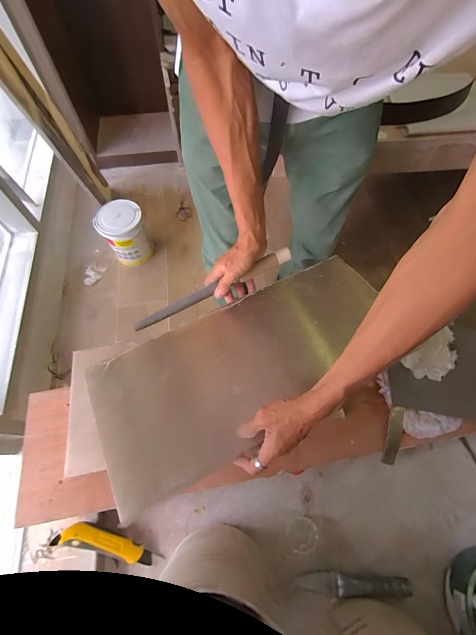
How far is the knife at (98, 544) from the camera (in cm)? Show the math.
Opposite edges: (54, 535), (163, 558)
Real size across the view ≈ 20.0 cm
Size in the image = √((163 - 54)² + (558 - 535)²) = 111 px
Focal length ≈ 290 px
Depth = focal length · real size / size in the image = 290 · 20.0 / 111 = 52.3 cm
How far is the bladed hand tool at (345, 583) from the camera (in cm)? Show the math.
Opposite edges: (293, 581), (412, 591)
Real size across the view ≈ 21.6 cm
Size in the image = √((412 - 293)² + (591 - 581)²) = 119 px
Depth = focal length · real size / size in the image = 290 · 21.6 / 119 = 52.6 cm
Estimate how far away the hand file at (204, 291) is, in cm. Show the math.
Opposite edges: (134, 325), (290, 252)
Real size across the view ≈ 31.6 cm
Size in the image = √((290 - 134)² + (325 - 252)²) = 172 px
Depth = focal length · real size / size in the image = 290 · 31.6 / 172 = 53.3 cm
